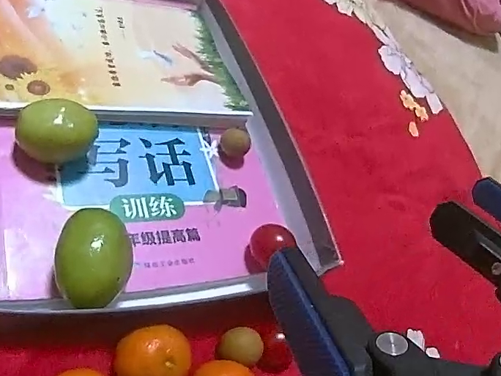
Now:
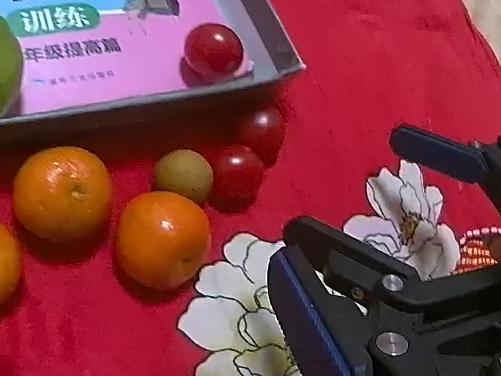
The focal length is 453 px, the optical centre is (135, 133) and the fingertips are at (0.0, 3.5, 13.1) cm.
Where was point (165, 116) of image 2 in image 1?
[232, 302]
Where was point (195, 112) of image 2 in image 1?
[255, 299]
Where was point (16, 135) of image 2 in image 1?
[123, 315]
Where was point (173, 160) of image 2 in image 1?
[234, 334]
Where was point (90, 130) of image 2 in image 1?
[176, 311]
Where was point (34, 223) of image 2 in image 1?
out of view
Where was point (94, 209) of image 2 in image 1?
[178, 374]
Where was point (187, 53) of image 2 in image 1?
[252, 246]
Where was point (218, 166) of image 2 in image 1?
[267, 340]
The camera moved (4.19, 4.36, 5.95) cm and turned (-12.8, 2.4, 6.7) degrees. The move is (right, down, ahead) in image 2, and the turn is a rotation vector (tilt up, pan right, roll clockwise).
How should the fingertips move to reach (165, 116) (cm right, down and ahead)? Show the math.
Match in image 1: (232, 302)
Lens distortion: too large to triangulate
Depth ≈ 21.8 cm
Right of the camera = (x - centre x) · depth / focal length = (165 - 135) · 21.8 / 453 = 1.4 cm
Down from the camera = (y - centre y) · depth / focal length = (116 - 133) · 21.8 / 453 = -0.8 cm
Offset = (right, down, depth) - fingertips = (1.4, -0.8, 21.8) - (0.0, 3.5, 13.1) = (1.4, -4.3, 8.7) cm
Between the fingers? no
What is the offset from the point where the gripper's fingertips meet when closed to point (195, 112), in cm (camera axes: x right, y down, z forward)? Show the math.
Match in image 1: (255, 299)
Lens distortion: too large to triangulate
Depth ≈ 22.5 cm
Right of the camera = (x - centre x) · depth / focal length = (195 - 135) · 22.5 / 453 = 3.0 cm
Down from the camera = (y - centre y) · depth / focal length = (112 - 133) · 22.5 / 453 = -1.0 cm
Offset = (right, down, depth) - fingertips = (3.0, -1.0, 22.5) - (0.0, 3.5, 13.1) = (3.0, -4.5, 9.4) cm
Between the fingers? no
